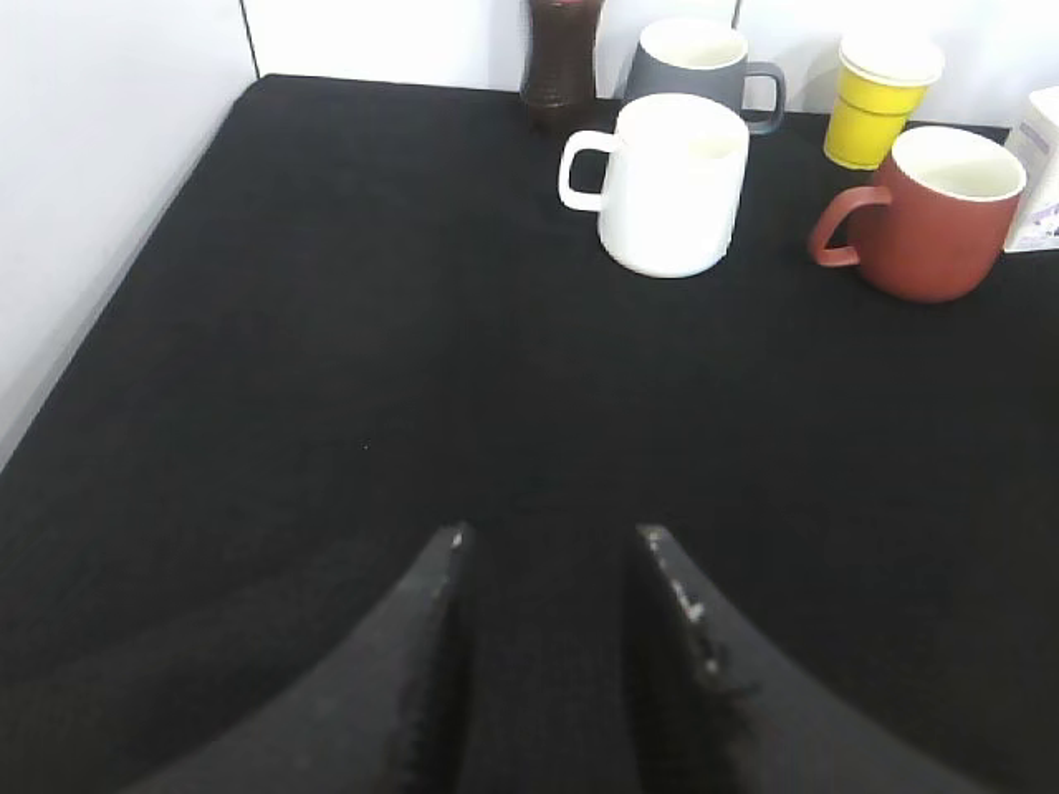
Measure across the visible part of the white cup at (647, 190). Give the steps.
Physical span: about 11.3 cm
Edge pixels: (632, 268), (667, 95)
Span in pixels = sqrt((667 - 632)^2 + (268 - 95)^2) = 177 px
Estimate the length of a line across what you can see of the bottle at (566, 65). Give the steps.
Physical span: about 4.9 cm
Edge pixels: (527, 62), (593, 67)
Span in pixels = sqrt((593 - 527)^2 + (67 - 62)^2) = 66 px
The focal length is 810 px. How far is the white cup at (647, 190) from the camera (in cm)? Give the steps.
Depth = focal length * physical span / span in pixels = 810 * 11.3 / 177 = 51.7 cm
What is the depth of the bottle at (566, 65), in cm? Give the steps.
Depth = focal length * physical span / span in pixels = 810 * 4.9 / 66 = 60.1 cm
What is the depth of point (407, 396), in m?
0.428
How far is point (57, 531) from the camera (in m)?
0.364
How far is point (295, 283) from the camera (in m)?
0.488
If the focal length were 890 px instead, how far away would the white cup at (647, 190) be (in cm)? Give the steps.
Depth = focal length * physical span / span in pixels = 890 * 11.3 / 177 = 56.8 cm
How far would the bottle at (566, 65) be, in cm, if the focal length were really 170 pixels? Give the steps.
Depth = focal length * physical span / span in pixels = 170 * 4.9 / 66 = 12.6 cm
